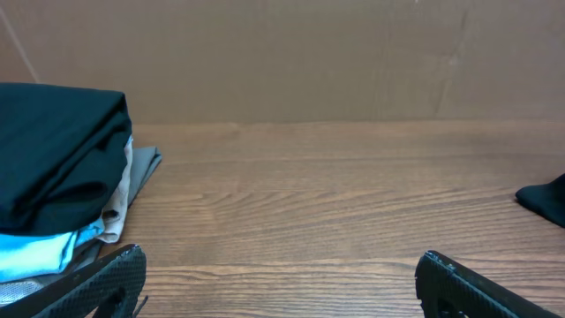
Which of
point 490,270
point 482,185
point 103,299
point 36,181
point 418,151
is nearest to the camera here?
point 103,299

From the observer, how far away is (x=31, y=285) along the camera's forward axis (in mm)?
249

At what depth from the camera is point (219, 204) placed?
1.244 ft

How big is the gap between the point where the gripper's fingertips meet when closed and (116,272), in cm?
4.8

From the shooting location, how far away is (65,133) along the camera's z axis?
298 millimetres

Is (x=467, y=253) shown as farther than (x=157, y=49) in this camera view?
No

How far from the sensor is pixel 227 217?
35.7cm

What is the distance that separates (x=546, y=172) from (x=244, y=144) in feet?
1.620

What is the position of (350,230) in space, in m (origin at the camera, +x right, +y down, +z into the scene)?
(0.079, 0.083, 0.339)

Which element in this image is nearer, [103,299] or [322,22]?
[103,299]

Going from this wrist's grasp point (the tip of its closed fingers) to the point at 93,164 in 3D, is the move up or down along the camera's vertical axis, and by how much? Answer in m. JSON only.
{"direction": "up", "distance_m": 0.029}

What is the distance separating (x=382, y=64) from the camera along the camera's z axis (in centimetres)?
56.0

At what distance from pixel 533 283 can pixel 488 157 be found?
10.45 inches

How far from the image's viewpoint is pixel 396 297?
26.4 centimetres

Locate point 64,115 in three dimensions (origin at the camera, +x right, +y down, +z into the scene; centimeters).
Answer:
(-25.0, -5.1, 32.3)

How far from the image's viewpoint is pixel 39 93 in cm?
33.6

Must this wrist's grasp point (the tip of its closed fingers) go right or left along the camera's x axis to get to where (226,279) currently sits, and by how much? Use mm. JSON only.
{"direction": "left", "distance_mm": 55}

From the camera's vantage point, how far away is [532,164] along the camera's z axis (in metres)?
0.466

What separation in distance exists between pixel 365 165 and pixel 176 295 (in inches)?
12.89

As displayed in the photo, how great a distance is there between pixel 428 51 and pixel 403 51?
0.161 feet

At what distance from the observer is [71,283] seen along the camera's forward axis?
2.57 inches

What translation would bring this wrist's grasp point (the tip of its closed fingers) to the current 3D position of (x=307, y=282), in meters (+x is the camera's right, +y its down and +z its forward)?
(0.024, 0.085, 0.183)

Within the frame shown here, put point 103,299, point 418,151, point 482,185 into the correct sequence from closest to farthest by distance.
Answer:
point 103,299, point 482,185, point 418,151

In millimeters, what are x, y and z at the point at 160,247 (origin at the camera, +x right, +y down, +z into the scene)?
(-136, 97, 314)

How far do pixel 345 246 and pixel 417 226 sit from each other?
97 millimetres

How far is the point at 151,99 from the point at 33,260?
15.65 inches
